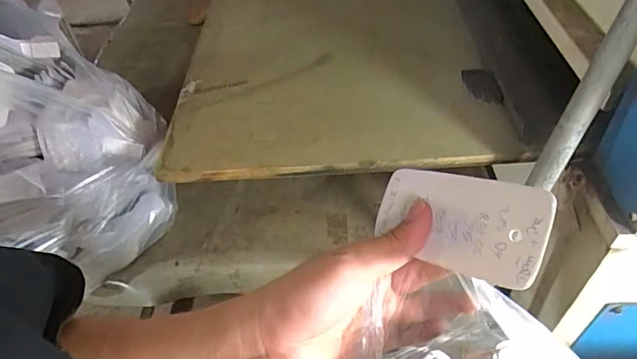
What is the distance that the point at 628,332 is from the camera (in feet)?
2.165

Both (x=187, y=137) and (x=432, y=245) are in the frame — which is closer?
(x=432, y=245)

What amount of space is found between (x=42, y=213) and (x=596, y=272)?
713 mm

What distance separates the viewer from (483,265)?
0.233 meters

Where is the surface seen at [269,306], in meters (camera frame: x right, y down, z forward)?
(-0.028, 0.073, 0.262)

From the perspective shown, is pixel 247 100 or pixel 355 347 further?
pixel 247 100

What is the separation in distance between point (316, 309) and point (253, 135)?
0.369m

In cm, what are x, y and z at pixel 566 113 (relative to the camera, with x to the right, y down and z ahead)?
(25.1, -6.6, 46.1)

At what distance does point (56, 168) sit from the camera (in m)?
0.612

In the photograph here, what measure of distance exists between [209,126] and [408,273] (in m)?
0.438

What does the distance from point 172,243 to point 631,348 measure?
0.757 meters

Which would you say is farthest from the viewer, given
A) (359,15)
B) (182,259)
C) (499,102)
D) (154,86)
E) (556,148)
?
(154,86)

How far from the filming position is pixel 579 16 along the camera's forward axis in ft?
1.868

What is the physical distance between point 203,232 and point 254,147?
30.2 cm

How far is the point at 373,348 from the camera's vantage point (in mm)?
278

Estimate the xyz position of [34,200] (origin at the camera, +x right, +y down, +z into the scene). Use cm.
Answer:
(-36.4, 2.7, 58.6)

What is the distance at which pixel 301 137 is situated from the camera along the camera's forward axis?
0.586 metres

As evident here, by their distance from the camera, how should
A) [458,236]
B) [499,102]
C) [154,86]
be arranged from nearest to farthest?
[458,236] → [499,102] → [154,86]

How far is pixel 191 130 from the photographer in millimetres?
638

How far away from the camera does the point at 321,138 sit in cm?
58.0

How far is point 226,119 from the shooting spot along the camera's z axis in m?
0.646

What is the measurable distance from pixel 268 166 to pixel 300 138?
5.8 centimetres
